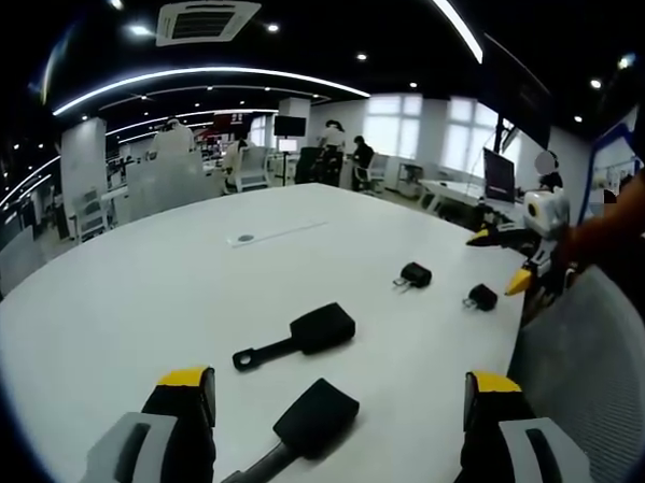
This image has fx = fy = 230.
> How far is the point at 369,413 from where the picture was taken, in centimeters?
around 18.0 cm
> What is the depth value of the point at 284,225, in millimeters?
around 672 mm
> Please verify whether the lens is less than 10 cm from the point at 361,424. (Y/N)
N
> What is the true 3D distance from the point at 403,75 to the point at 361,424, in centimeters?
around 520.3 cm
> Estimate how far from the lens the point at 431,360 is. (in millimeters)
around 239 mm
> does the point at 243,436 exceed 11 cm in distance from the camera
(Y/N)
Y
